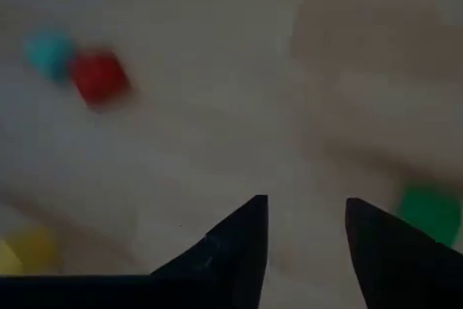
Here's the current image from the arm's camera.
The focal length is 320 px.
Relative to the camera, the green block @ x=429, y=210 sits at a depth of 17.8 centimeters.
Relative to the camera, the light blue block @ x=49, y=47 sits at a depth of 24.8 centimeters.
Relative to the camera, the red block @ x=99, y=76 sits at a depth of 23.5 centimeters.
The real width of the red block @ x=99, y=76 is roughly 3.5 centimeters.
